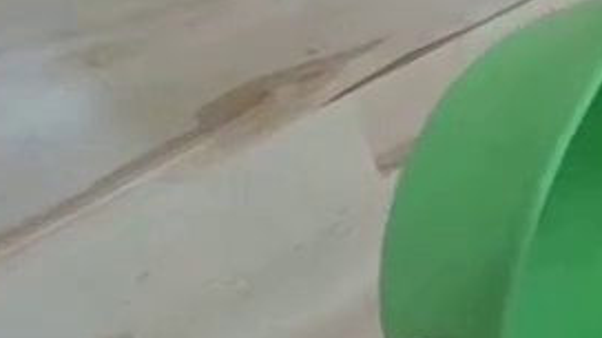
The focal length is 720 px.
**Question:** i need the depth for point [556, 277]
**Answer:** around 15.5 cm

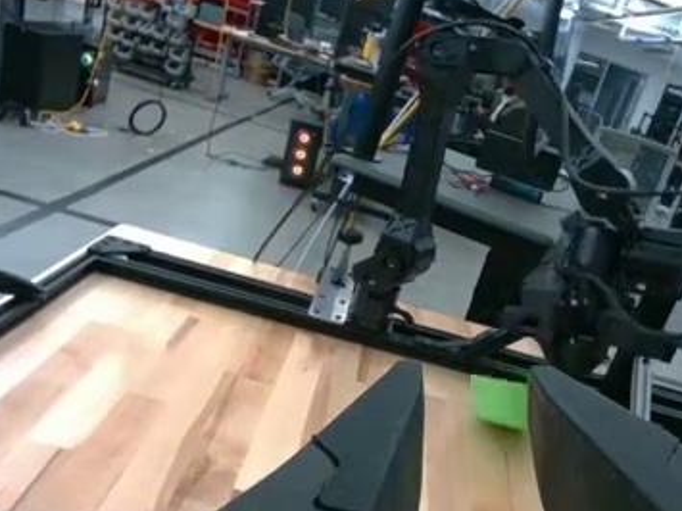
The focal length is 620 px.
**Question:** i need the depth for point [193, 264]
**Answer:** around 58.8 cm

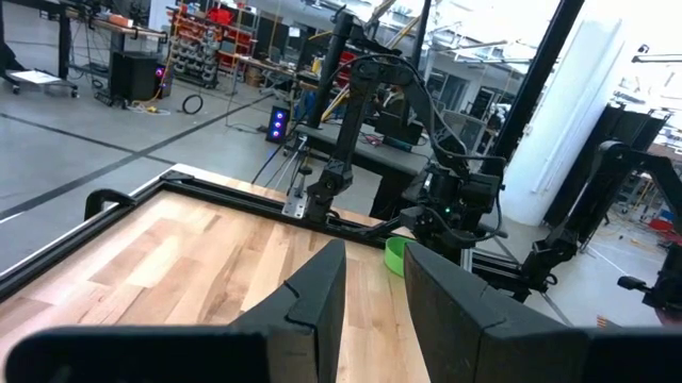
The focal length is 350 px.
**Question:** i need the depth for point [139, 238]
**Answer:** around 43.4 cm

